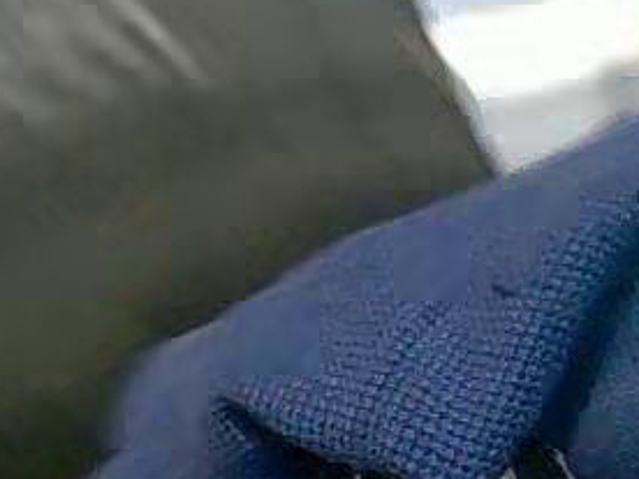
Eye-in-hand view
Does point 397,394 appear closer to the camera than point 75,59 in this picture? Yes.
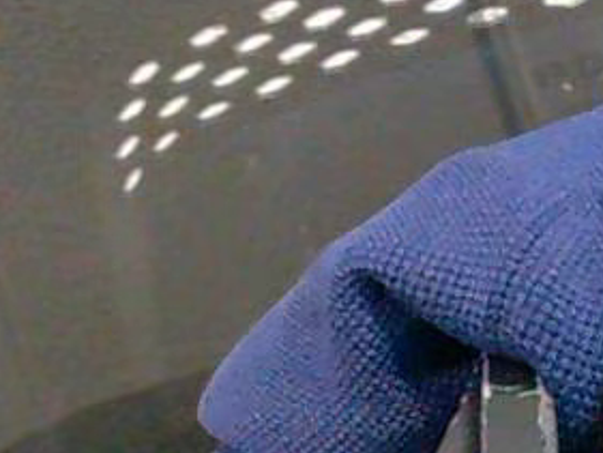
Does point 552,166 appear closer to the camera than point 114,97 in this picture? Yes.
